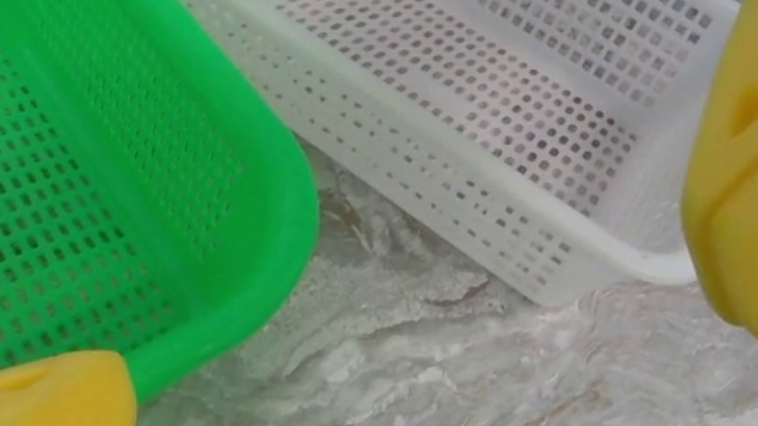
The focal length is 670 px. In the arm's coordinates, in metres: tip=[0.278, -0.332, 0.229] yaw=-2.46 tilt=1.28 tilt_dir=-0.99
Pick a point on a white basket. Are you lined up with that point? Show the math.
White basket: at (464, 36)
Where the gripper would land if it went straight down: below the image
Gap right in the image ≈ 0.062 m
Gap up in the image ≈ 0.370 m
Image right, in the arm's axes = (cos(yaw), sin(yaw)) = (cos(-2.46), sin(-2.46)) = (-0.777, -0.630)
Image up, in the arm's axes = (-sin(yaw), cos(yaw)) = (0.630, -0.777)
Move = gap right · image right + gap up · image up = 0.062 · (-0.777, -0.630) + 0.370 · (0.630, -0.777) = (0.185, -0.327) m
Goal = tip + move = (0.278, -0.332) + (0.185, -0.327) = (0.463, -0.659) m
Length of the move = √(0.185² + (-0.327)²) = 0.376 m
Lined up (within 0.02 m)? 0.376 ≥ 0.02, so no
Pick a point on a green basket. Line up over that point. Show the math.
Green basket: at (104, 193)
Where the gripper would land if it went straight down: below the image
Gap right in the image ≈ -0.121 m
Gap up in the image ≈ 0.174 m
Image right, in the arm's axes = (cos(yaw), sin(yaw)) = (cos(-2.46), sin(-2.46)) = (-0.777, -0.630)
Image up, in the arm's axes = (-sin(yaw), cos(yaw)) = (0.630, -0.777)
Move = gap right · image right + gap up · image up = -0.121 · (-0.777, -0.630) + 0.174 · (0.630, -0.777) = (0.204, -0.059) m
Goal = tip + move = (0.278, -0.332) + (0.204, -0.059) = (0.482, -0.391) m
Length of the move = √(0.204² + (-0.059)²) = 0.212 m
Lined up before moving (within 0.02 m)? 0.212 ≥ 0.02, so no
